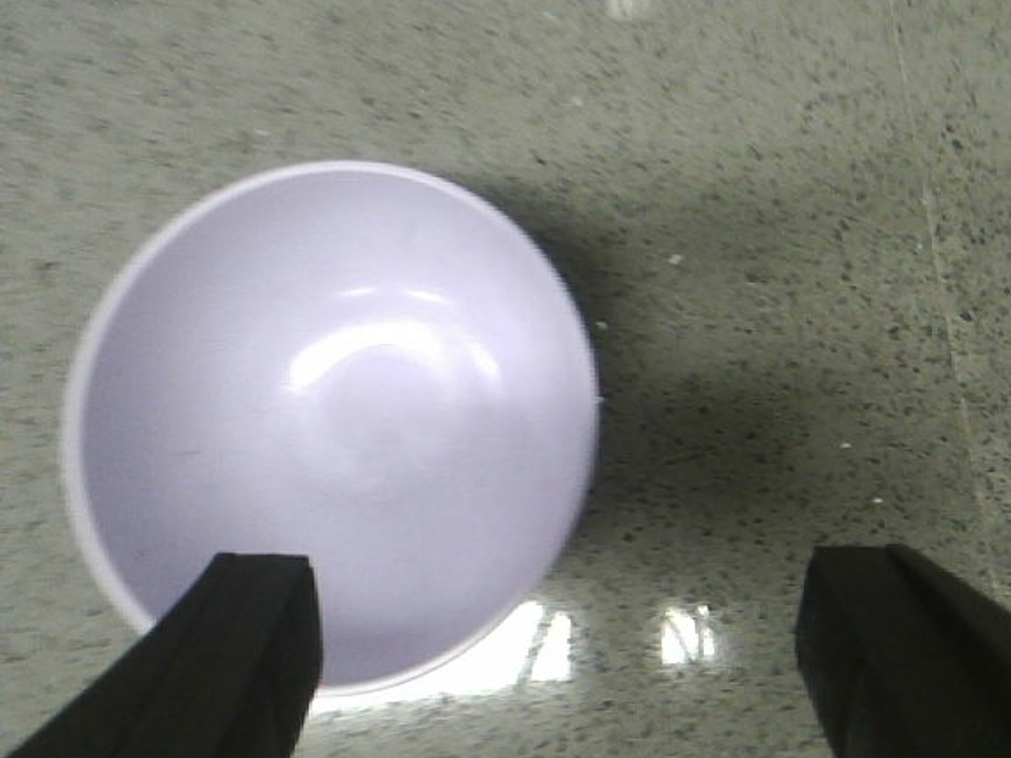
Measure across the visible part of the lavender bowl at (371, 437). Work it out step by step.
True span ≈ 13.4 cm
Edge pixels: (86, 328), (578, 516)
Span in the image = √((578 − 86)² + (516 − 328)²) = 527 px
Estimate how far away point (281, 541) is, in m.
0.25
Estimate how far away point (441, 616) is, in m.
0.22
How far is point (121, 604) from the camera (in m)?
0.21
